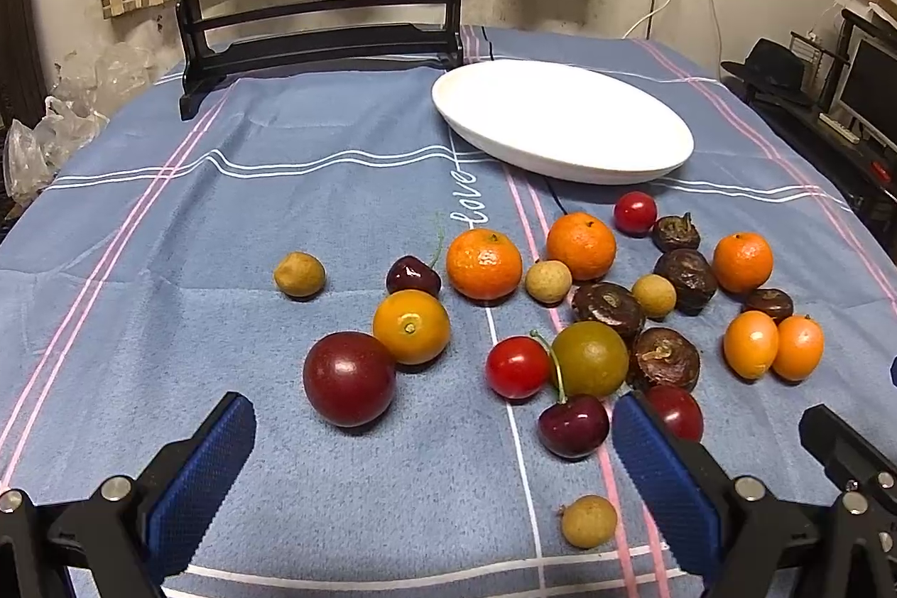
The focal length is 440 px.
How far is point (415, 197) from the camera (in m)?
0.31
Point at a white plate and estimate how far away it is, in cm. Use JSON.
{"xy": [546, 117], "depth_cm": 41.4}
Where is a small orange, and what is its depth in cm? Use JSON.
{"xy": [582, 242], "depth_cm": 24.2}
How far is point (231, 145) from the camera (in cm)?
36.4
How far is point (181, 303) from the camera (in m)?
0.23
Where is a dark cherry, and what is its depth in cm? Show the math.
Position in the image: (408, 271)
Edge pixels: (388, 272), (439, 278)
Apparent size = sqrt((439 - 388)^2 + (278 - 272)^2) = 51 px
Physical size: about 2.7 cm
Distance from the camera = focal length * physical size / apparent size = 440 * 2.7 / 51 = 23.3 cm
